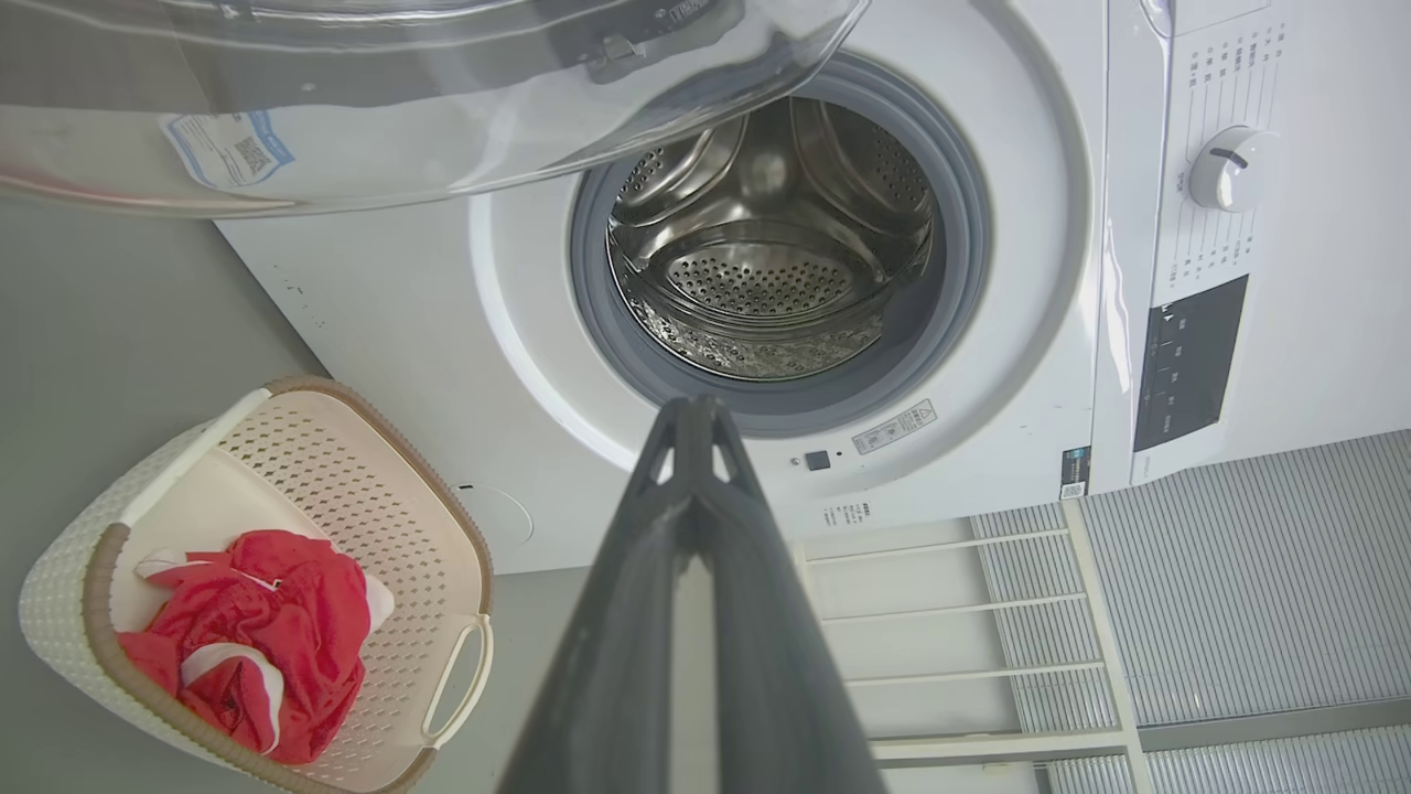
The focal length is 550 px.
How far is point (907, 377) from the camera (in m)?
0.496
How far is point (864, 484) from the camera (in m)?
0.557
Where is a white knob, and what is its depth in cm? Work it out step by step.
Location: (1231, 174)
Opposite edges: (1225, 211), (1244, 127)
Span in pixels = sqrt((1244 - 1225)**2 + (211 - 127)**2) = 86 px
True span ~ 5.5 cm
Distance from the camera = focal length * true span / span in pixels = 550 * 5.5 / 86 = 35.2 cm
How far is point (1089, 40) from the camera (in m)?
0.326
